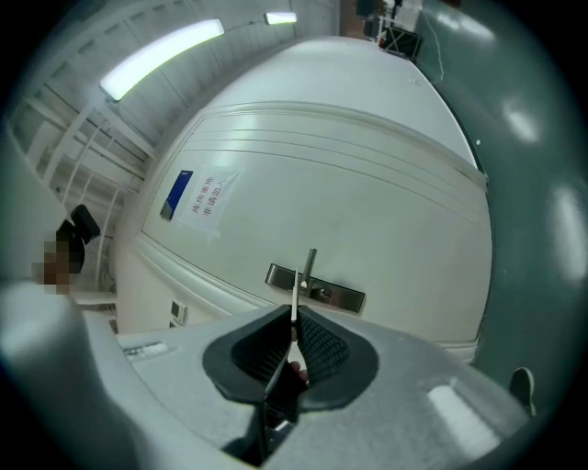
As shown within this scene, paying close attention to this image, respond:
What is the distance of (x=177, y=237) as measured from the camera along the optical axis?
0.51 metres

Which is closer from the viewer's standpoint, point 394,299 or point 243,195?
point 394,299

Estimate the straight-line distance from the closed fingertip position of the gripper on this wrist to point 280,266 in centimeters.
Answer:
34.0

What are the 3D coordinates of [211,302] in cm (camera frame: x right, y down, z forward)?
(-29.4, 24.1, 42.3)

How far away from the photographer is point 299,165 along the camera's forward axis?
50.4 centimetres

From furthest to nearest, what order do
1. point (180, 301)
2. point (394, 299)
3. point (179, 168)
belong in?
1. point (179, 168)
2. point (180, 301)
3. point (394, 299)

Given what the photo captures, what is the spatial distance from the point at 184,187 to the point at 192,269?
0.40 metres

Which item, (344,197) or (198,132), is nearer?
(344,197)

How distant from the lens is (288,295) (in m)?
0.42

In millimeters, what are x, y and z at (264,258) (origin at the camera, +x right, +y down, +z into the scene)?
(-102, 79, 454)

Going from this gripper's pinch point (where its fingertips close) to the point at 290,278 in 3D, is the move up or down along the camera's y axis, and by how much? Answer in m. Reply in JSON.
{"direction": "down", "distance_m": 0.085}

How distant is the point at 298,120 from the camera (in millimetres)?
554

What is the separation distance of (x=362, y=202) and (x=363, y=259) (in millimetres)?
197

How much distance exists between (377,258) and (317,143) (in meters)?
0.50

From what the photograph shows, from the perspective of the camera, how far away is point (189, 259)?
48.5 cm

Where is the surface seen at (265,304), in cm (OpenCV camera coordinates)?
(-9.4, 22.8, 42.3)

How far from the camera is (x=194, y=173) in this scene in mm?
568

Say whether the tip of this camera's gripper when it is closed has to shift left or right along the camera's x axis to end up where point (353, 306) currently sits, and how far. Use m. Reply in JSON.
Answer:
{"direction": "right", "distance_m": 0.190}

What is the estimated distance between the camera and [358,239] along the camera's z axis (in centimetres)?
43.1

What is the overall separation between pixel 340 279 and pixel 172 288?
2.220ft

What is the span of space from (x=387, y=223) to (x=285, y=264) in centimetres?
37.6

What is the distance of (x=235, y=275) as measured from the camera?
0.45 metres

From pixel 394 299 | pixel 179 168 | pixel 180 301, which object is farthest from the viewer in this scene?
pixel 179 168

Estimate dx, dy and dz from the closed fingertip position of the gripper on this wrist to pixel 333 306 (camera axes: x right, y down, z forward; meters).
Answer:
(0.130, 0.169, 0.290)

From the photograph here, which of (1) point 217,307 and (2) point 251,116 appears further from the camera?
(2) point 251,116

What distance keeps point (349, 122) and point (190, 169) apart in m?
0.82

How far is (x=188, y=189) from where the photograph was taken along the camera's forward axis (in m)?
0.55
